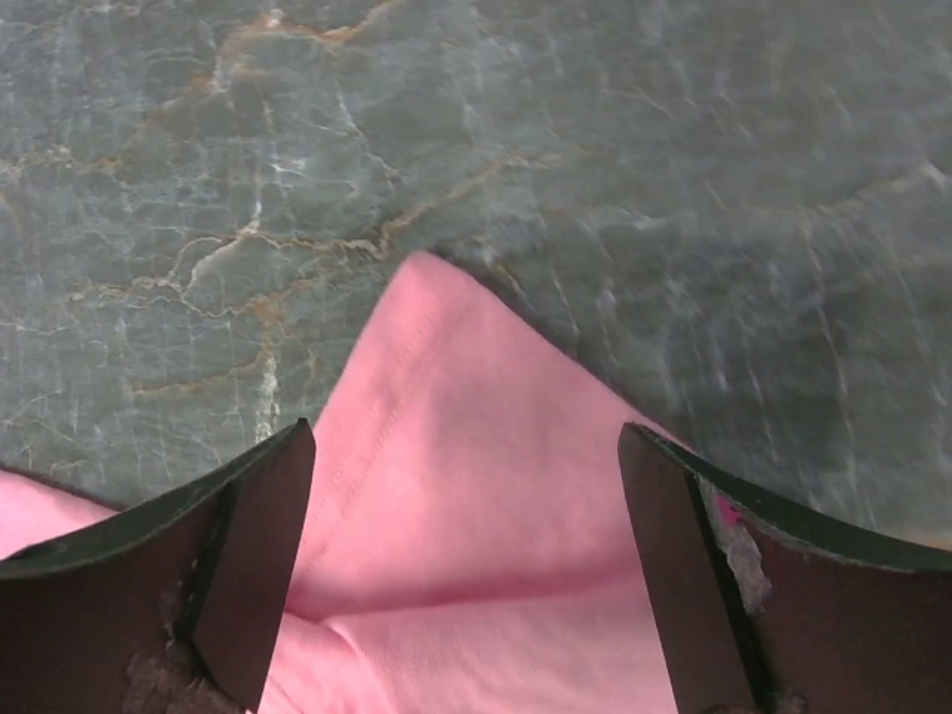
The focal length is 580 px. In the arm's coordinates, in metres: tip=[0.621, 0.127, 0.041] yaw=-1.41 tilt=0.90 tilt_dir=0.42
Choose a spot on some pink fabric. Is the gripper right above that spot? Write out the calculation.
Pink fabric: at (467, 573)
Going straight down, the gripper lands at: (488, 429)
Gap right in the picture: about -0.007 m
Gap up in the picture: about -0.043 m
Picture right, in the arm's axes = (cos(yaw), sin(yaw)) = (cos(-1.41), sin(-1.41)) = (0.160, -0.987)
Picture up, in the arm's axes = (-sin(yaw), cos(yaw)) = (0.987, 0.160)
Move = gap right * picture right + gap up * picture up = -0.007 * (0.160, -0.987) + (-0.043) * (0.987, 0.160) = (-0.044, 0.000) m
New position = tip + move = (0.621, 0.127) + (-0.044, 0.000) = (0.577, 0.127) m
Distance to move = sqrt((-0.044)^2 + 0.000^2) = 0.044 m
Lined up (within 0.02 m)? 0.044 >= 0.02, so no
